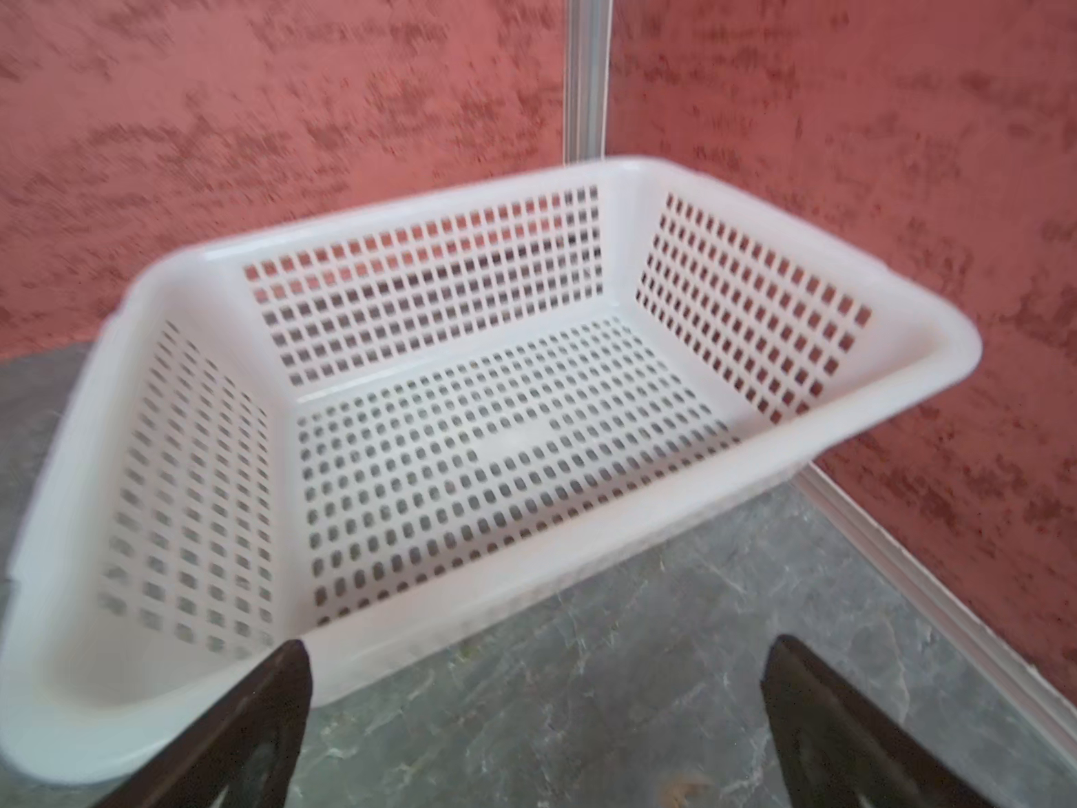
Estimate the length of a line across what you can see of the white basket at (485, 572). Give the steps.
Real size ≈ 35.3 cm
Opposite edges: (10, 595), (791, 217)
Size in the image = sqrt((791 - 10)^2 + (595 - 217)^2) = 868 px
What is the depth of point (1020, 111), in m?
0.190
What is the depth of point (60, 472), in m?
0.155
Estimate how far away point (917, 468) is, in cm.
26.6
